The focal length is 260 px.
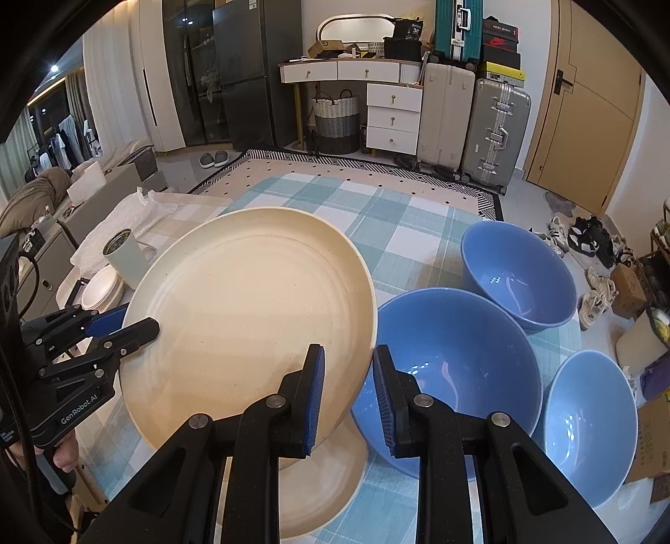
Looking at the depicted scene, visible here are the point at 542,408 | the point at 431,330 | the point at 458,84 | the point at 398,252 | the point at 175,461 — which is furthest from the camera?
the point at 458,84

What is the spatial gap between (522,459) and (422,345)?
0.220m

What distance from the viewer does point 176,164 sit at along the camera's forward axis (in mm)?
2182

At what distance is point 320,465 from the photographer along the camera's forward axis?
20.8 cm

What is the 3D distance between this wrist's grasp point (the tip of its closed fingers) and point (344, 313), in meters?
0.030

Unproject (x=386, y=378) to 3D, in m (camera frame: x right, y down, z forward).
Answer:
(0.014, 0.032, 0.086)

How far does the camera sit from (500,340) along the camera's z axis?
22.5 centimetres

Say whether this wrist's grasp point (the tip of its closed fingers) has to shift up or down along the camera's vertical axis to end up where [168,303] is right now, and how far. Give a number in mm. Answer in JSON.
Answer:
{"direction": "up", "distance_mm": 25}

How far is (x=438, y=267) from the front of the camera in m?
0.392

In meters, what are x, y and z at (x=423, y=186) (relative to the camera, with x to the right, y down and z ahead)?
(0.514, -0.675, 1.539)

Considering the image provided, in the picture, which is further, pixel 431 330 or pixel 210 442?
pixel 431 330

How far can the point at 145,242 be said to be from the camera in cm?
60.3

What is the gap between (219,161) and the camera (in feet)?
6.242

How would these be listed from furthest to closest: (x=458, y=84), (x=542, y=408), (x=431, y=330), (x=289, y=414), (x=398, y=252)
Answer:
(x=458, y=84), (x=398, y=252), (x=431, y=330), (x=542, y=408), (x=289, y=414)

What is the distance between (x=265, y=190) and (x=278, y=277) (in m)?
0.464

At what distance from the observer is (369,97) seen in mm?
1420

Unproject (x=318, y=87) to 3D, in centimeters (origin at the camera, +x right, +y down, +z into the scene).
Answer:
(-22.7, -164.4, 160.9)

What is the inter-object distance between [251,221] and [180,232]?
598mm

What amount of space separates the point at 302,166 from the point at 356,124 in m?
0.570

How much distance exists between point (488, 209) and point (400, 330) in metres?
1.524

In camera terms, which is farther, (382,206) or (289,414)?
(382,206)

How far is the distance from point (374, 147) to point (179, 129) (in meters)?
2.434

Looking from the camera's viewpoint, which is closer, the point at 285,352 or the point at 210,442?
the point at 210,442

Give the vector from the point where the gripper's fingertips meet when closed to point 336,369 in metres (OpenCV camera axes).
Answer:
(-0.006, 0.006, 0.002)

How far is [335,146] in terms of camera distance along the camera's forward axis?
1.833 meters

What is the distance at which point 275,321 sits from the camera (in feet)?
0.523

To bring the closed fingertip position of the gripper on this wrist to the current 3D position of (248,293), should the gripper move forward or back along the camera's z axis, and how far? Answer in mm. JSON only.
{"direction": "forward", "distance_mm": 44}
